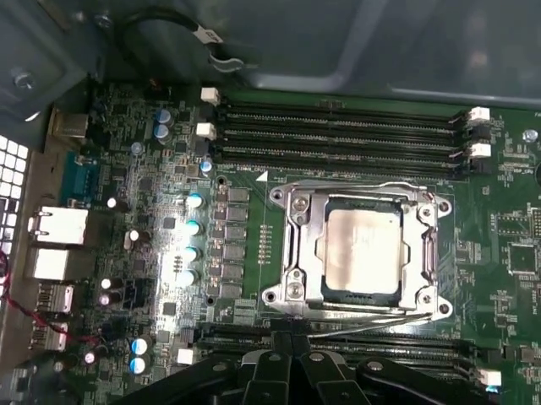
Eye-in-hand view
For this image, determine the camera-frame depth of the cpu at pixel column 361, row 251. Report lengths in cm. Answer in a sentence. The distance between the lens and the cpu at pixel column 361, row 251 is 18.0cm.
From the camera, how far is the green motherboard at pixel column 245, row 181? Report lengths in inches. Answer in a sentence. The depth of the green motherboard at pixel column 245, row 181 is 7.6in.
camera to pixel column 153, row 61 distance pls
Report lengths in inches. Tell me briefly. Pixel column 153, row 61 appears at a camera distance of 7.0in.
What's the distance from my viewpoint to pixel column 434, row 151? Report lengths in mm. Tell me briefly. Measured from the camera, pixel column 434, row 151 is 193mm away.
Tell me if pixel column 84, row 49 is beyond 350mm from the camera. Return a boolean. false
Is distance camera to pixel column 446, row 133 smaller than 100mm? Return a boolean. false
